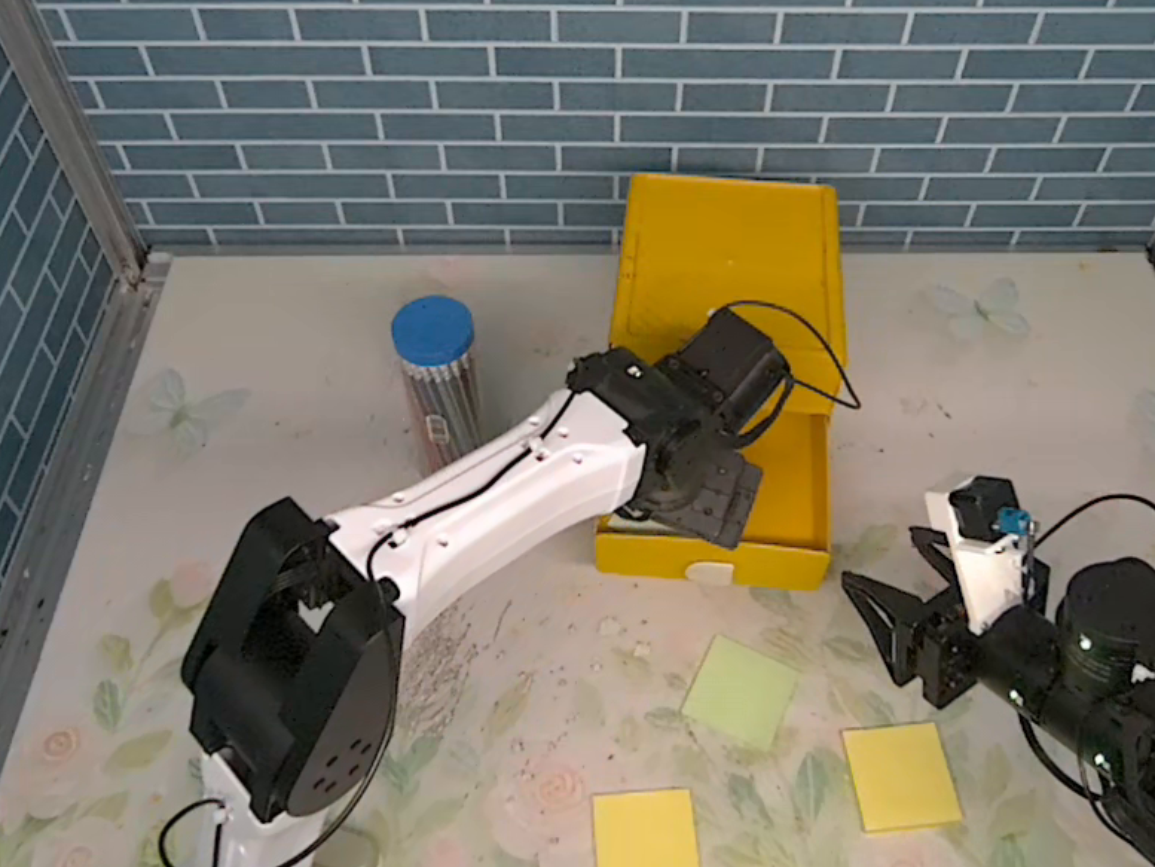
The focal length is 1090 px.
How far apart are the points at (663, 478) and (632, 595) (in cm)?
34.9
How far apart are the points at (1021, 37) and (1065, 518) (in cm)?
61.6
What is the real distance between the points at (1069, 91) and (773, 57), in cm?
30.8
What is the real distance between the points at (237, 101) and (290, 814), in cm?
79.9
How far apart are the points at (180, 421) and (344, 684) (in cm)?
69.1
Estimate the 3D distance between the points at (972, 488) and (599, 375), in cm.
23.7
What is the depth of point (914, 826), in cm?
84.3
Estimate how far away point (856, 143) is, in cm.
116.0
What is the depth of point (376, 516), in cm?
52.8
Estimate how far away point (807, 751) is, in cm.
88.3
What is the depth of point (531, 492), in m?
0.56
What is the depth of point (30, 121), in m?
1.08
